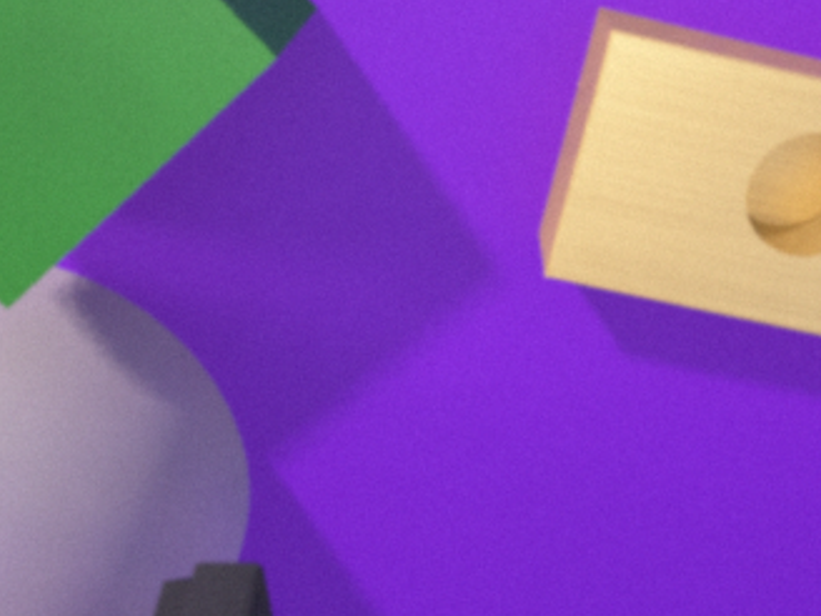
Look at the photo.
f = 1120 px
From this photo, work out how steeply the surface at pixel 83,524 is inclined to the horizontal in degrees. approx. 88°
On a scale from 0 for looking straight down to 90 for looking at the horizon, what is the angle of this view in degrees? approx. 25°
